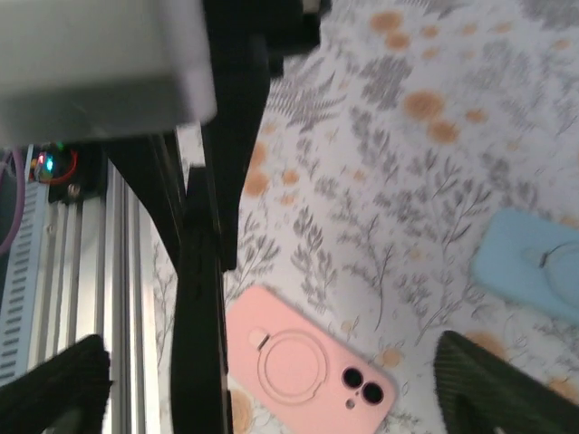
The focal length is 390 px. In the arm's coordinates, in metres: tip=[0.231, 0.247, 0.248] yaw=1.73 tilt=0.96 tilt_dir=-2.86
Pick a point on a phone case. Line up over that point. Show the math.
Phone case: at (291, 365)
Spot straight below the gripper: (332, 411)
Error right in the image ≈ -0.030 m
Error up in the image ≈ 0.033 m
Image right, in the arm's axes = (cos(yaw), sin(yaw)) = (cos(1.73), sin(1.73)) = (-0.159, 0.987)
Image up, in the arm's axes = (-sin(yaw), cos(yaw)) = (-0.987, -0.159)
Move = error right × image right + error up × image up = -0.030 × (-0.159, 0.987) + 0.033 × (-0.987, -0.159) = (-0.028, -0.035) m
Target = tip + move = (0.231, 0.247) + (-0.028, -0.035) = (0.203, 0.212) m
Length of the move = √((-0.028)² + (-0.035)²) = 0.045 m
Already lined up (within 0.02 m)? 0.045 ≥ 0.02, so no
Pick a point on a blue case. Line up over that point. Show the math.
Blue case: at (550, 266)
Spot straight below the gripper: (332, 411)
Error right in the image ≈ 0.179 m
Error up in the image ≈ 0.102 m
Image right, in the arm's axes = (cos(yaw), sin(yaw)) = (cos(1.73), sin(1.73)) = (-0.159, 0.987)
Image up, in the arm's axes = (-sin(yaw), cos(yaw)) = (-0.987, -0.159)
Move = error right × image right + error up × image up = 0.179 × (-0.159, 0.987) + 0.102 × (-0.987, -0.159) = (-0.129, 0.160) m
Target = tip + move = (0.231, 0.247) + (-0.129, 0.160) = (0.102, 0.407) m
Length of the move = √((-0.129)² + 0.160²) = 0.206 m
Already lined up (within 0.02 m)? 0.206 ≥ 0.02, so no
